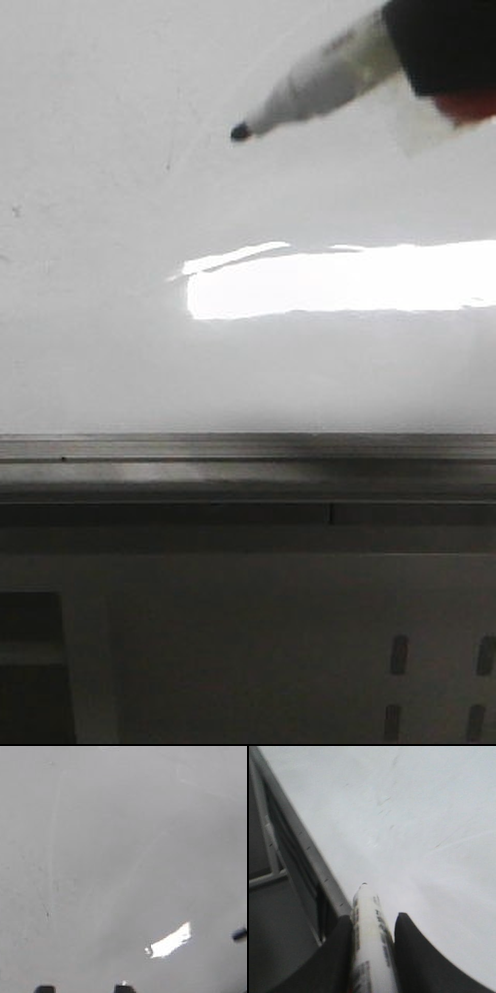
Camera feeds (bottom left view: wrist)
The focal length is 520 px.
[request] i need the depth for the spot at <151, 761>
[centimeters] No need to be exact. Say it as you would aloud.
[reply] forty centimetres
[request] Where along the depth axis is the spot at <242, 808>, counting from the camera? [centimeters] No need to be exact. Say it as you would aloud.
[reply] forty-five centimetres
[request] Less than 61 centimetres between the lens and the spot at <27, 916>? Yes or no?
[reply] yes
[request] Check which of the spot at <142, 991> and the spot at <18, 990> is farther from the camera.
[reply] the spot at <142, 991>
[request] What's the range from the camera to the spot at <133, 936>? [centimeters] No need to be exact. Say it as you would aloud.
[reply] thirty-three centimetres
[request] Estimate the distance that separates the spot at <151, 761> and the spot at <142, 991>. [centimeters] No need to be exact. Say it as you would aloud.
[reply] seventeen centimetres
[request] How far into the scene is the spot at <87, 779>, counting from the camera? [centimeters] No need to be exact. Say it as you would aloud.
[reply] thirty-five centimetres
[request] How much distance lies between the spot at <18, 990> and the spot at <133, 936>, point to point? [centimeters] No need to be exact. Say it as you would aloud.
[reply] nine centimetres
